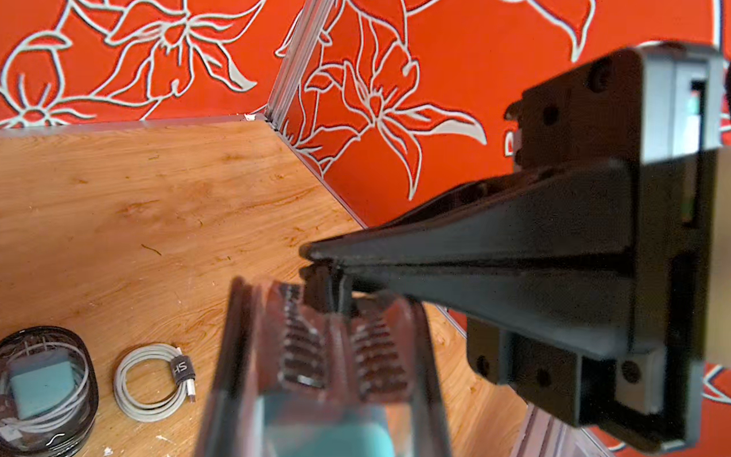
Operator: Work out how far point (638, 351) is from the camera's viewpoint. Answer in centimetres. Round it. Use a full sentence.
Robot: The camera sees point (638, 351) at a depth of 11 cm.
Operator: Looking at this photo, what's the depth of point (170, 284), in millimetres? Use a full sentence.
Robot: Point (170, 284) is at a depth of 436 mm.
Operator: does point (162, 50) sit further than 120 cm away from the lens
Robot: no
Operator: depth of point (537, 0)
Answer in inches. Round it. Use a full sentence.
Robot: The range from the camera to point (537, 0) is 24 in.
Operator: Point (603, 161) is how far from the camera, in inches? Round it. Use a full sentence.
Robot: The distance between the lens and point (603, 161) is 4 in.
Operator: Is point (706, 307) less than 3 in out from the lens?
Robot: no
